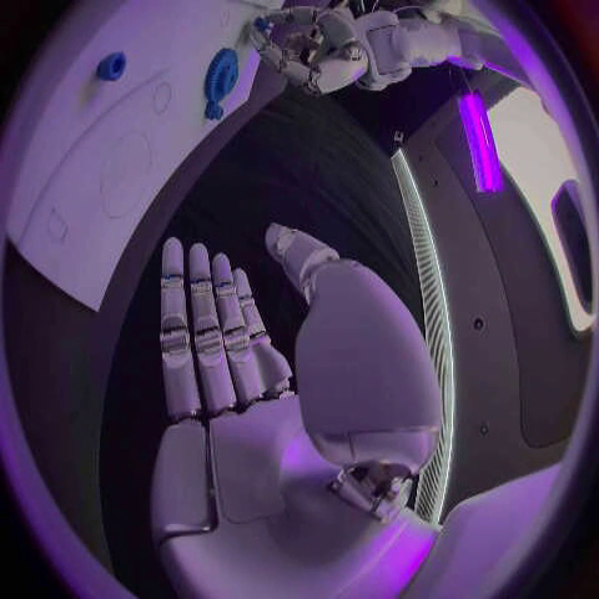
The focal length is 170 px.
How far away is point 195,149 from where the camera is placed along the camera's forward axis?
0.184 meters
